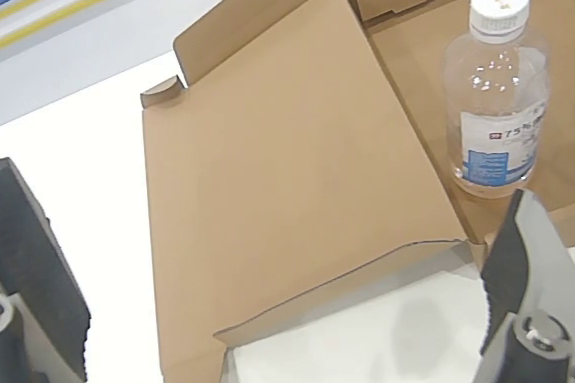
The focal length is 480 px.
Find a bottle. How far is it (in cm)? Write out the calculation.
Position in the image: (496, 66)
Edges: (445, 92), (549, 85)
Size in the image = √((549 - 445)² + (92 - 85)²) = 104 px
Physical size ≈ 6.0 cm
Depth = focal length × physical size / size in the image = 480 × 6.0 / 104 = 27.7 cm
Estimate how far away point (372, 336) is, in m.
0.366
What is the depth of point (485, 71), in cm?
28.2
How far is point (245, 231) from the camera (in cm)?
41.8
